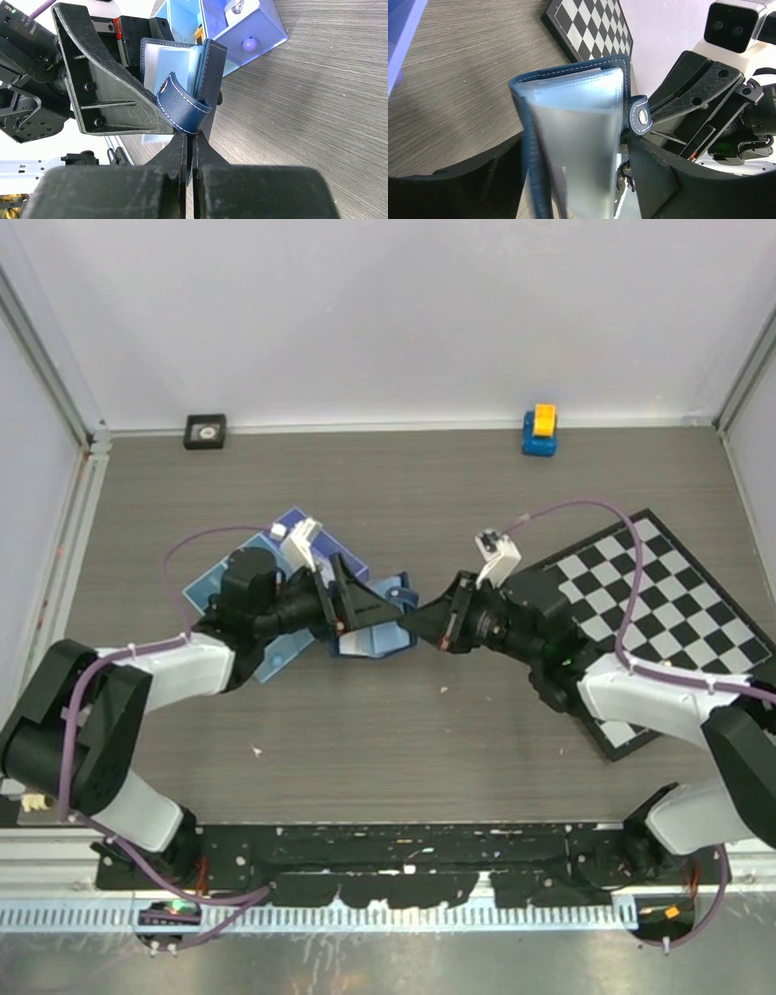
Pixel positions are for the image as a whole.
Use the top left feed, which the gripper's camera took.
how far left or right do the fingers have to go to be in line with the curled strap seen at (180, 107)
0.2in to the left.

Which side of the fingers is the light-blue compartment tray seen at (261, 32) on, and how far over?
3.2in to the right.

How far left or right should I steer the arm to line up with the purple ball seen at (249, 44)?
2.7in to the right.

